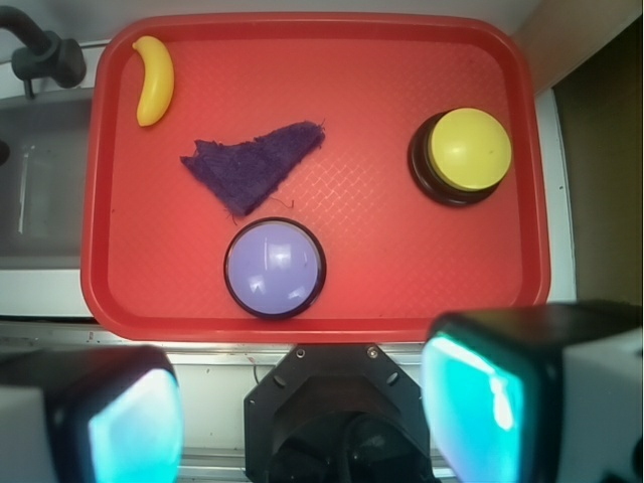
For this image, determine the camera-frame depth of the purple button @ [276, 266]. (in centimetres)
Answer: It's about 25.4 cm away.
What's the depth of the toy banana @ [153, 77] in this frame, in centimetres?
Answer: 28.6 cm or so.
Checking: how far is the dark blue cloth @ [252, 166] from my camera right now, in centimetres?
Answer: The dark blue cloth @ [252, 166] sits about 27.9 cm away.
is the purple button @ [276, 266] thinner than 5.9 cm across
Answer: nope
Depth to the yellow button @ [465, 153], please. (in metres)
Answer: The camera is 0.265 m from the yellow button @ [465, 153].
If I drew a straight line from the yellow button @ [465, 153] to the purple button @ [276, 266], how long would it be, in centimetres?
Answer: It's about 17.7 cm.
